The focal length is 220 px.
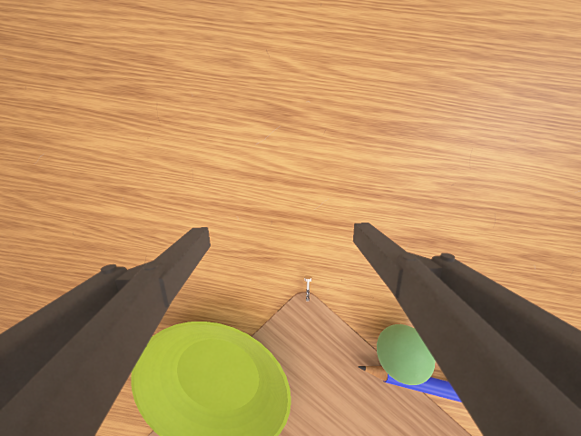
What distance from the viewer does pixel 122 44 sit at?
17.6cm

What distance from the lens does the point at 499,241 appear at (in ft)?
0.60

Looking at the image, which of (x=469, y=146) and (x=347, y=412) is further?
(x=347, y=412)

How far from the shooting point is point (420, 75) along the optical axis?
0.17 meters

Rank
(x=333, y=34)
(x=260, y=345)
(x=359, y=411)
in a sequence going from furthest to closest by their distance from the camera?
(x=359, y=411)
(x=260, y=345)
(x=333, y=34)

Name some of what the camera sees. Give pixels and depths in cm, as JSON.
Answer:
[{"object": "marker", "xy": [428, 387], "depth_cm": 19.6}, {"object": "ball", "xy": [404, 355], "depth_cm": 16.7}, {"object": "plate", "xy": [210, 383], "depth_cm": 22.2}, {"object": "bolt", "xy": [308, 279], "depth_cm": 19.1}]

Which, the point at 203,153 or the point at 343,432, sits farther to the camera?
the point at 343,432

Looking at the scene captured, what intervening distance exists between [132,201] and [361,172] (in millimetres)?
200

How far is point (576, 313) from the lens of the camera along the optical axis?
0.19m

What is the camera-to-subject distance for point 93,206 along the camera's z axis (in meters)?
0.20

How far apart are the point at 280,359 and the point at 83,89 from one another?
0.29 meters

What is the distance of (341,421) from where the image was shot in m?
0.23

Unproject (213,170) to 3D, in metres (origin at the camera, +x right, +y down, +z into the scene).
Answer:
(-0.065, -0.040, 0.189)

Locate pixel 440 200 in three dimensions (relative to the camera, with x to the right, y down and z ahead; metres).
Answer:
(0.121, -0.014, 0.181)

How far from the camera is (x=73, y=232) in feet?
0.69

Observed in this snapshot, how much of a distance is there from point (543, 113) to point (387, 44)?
12.5cm

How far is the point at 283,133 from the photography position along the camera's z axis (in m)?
0.18

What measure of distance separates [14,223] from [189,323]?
0.20 meters
